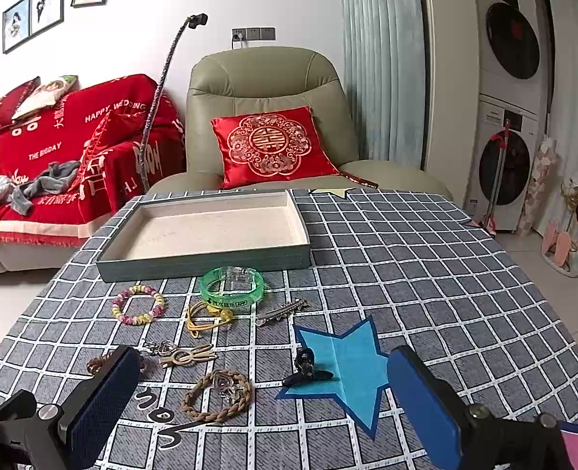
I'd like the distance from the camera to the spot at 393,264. 391 millimeters
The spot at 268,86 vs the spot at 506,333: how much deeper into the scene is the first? 969 millimeters
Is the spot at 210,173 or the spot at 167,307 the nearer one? The spot at 167,307
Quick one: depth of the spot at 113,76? 1471 millimeters
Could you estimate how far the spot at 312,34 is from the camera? 1530 millimeters
